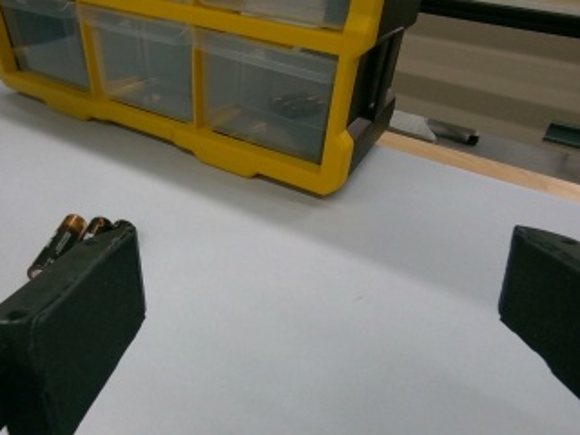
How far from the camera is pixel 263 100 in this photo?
29.9 centimetres

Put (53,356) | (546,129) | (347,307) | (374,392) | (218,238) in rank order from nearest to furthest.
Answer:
(53,356) < (374,392) < (347,307) < (218,238) < (546,129)

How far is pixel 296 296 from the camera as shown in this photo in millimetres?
223

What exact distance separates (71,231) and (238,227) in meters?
0.102

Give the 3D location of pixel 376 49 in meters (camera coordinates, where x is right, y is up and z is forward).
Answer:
(0.064, 0.126, 0.295)

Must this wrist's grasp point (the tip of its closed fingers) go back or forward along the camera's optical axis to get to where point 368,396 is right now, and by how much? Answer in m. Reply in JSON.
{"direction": "forward", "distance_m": 0.065}

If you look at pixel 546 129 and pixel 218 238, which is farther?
pixel 546 129

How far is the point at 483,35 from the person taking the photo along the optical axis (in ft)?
3.806

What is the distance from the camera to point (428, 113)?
134.7cm

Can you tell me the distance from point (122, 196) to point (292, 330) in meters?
0.166

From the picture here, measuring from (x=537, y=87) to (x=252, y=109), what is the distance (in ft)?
3.888

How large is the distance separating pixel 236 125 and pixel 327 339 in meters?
0.193

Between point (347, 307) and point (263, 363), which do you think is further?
point (347, 307)

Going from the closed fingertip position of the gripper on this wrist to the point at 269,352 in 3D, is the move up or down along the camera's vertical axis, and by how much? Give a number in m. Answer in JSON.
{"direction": "down", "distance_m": 0.057}

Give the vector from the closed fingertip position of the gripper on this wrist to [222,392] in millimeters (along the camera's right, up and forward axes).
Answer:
(-38, -68, 59)

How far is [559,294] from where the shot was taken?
0.271 ft

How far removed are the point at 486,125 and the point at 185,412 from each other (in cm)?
136.6

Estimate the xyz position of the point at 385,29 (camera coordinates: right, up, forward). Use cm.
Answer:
(6.3, 12.4, 26.0)

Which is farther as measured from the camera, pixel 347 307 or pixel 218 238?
pixel 218 238

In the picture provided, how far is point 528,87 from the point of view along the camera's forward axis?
46.22 inches

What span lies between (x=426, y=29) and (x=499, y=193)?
1.063m

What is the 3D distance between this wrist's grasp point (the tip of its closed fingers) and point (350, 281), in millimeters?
131

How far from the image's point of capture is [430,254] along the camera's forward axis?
26.5cm

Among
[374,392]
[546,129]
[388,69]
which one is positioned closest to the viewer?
[374,392]

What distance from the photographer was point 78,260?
7.2 cm

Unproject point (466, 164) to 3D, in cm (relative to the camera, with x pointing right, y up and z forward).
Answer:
(19.6, 6.0, 43.8)

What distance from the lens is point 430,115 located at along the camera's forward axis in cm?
134.9
